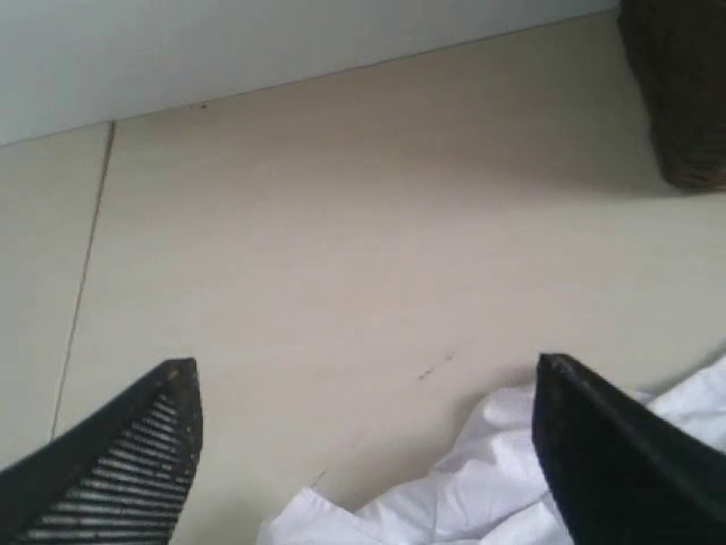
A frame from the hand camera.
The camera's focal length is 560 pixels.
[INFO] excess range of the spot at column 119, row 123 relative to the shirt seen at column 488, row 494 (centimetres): 30.5
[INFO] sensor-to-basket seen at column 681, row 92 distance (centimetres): 44.3
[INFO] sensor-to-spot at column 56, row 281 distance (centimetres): 61.0
